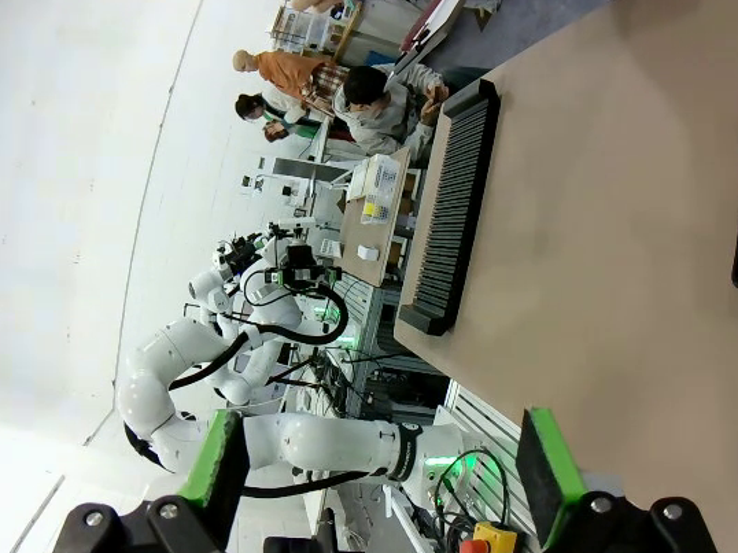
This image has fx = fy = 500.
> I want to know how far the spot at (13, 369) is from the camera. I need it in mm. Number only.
4439
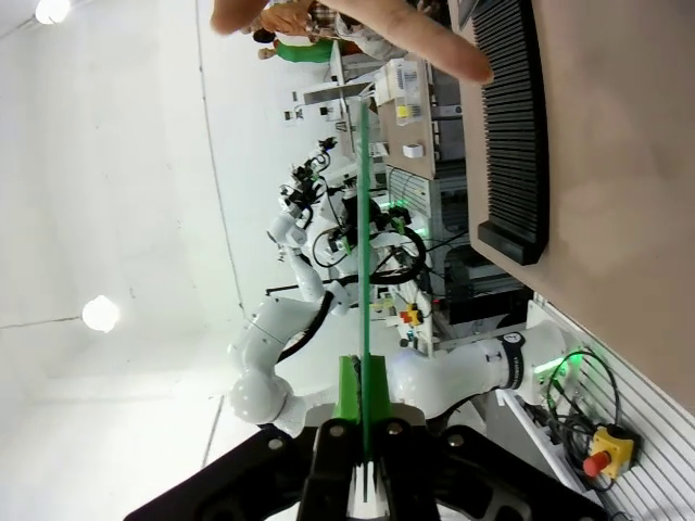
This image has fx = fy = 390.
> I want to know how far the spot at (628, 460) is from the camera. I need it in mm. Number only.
511
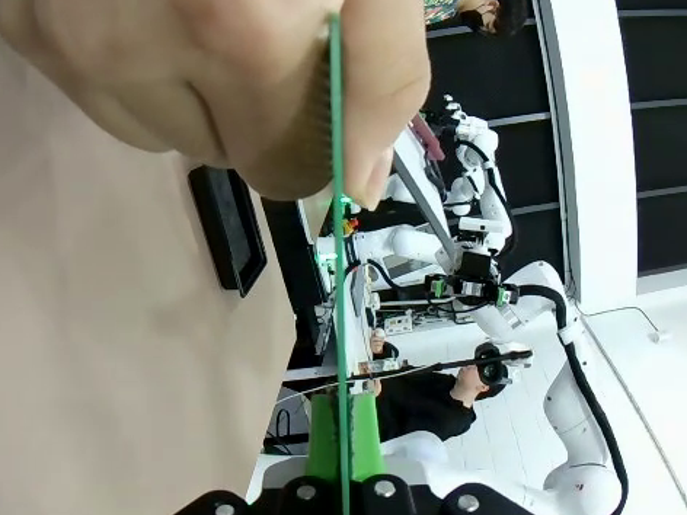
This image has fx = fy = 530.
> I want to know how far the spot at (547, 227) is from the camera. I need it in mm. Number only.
4801
